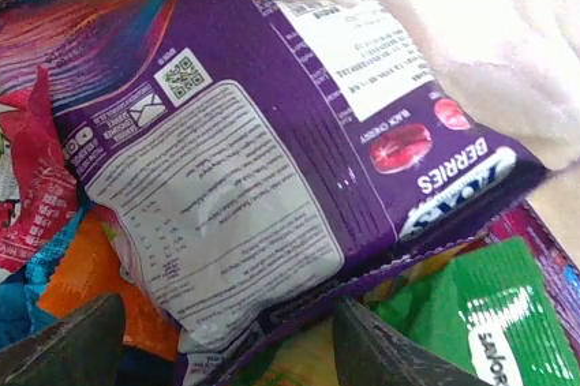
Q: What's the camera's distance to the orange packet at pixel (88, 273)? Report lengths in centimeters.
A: 16.4 cm, roughly.
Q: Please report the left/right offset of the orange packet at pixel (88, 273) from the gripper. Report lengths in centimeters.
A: Roughly 5.1 cm to the left.
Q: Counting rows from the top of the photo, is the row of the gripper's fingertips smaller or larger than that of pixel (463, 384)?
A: The row number is smaller for the gripper's fingertips.
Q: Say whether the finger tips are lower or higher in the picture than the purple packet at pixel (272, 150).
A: In the picture, the finger tips appear lower than the purple packet at pixel (272, 150).
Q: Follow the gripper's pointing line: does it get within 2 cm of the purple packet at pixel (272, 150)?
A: no
